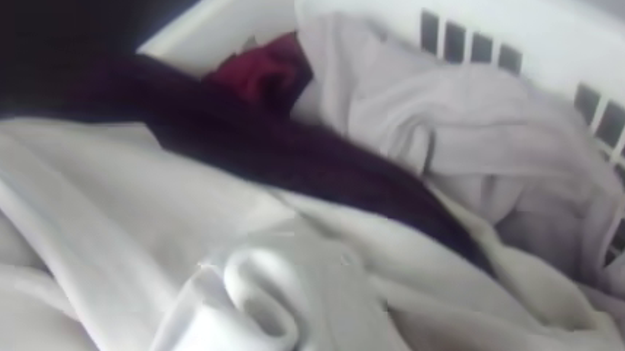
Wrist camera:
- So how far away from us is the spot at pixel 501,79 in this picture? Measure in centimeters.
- The depth is 30cm.
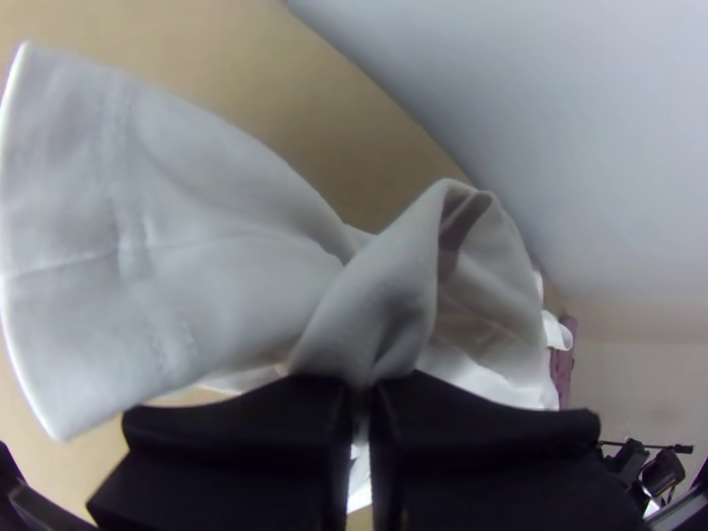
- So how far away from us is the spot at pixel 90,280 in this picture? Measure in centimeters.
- The depth is 11cm.
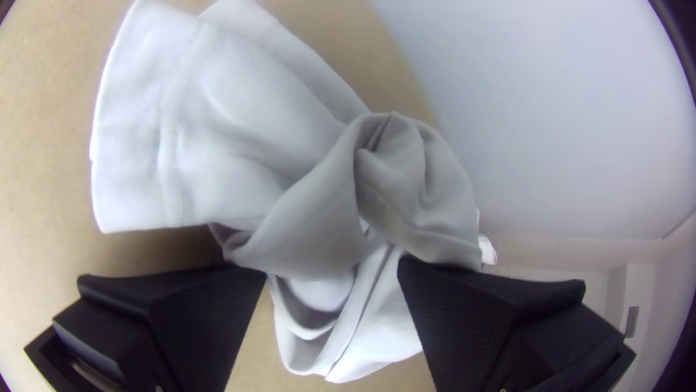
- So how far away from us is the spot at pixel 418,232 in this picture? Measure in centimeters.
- The depth is 9cm.
